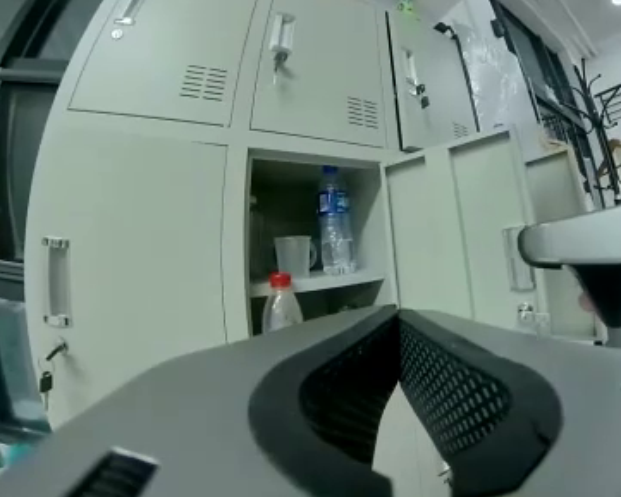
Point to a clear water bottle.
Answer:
(338,222)

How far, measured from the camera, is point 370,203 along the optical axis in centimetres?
54.6

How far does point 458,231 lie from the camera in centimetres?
34.9

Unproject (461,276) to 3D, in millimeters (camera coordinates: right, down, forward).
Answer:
(221, 52, 353)

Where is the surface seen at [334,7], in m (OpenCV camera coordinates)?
(0.013, -0.531, 0.431)

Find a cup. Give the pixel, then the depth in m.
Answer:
(296,253), 0.495 m

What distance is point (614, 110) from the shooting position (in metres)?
2.196

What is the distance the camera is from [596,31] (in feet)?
5.558

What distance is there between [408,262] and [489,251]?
0.488 ft

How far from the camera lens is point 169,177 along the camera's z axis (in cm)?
35.6

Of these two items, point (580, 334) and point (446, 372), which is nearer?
point (446, 372)

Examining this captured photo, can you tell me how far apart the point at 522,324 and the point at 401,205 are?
278 millimetres

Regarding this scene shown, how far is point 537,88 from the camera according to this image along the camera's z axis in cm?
209.4

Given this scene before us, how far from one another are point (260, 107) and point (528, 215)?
443mm

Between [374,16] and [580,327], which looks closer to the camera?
[580,327]

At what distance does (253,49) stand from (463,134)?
0.525 meters

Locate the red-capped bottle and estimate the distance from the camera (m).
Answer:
(277, 301), 0.423 m

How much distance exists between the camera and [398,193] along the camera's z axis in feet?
1.468

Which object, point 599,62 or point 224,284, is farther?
point 599,62

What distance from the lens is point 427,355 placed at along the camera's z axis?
8.4 cm
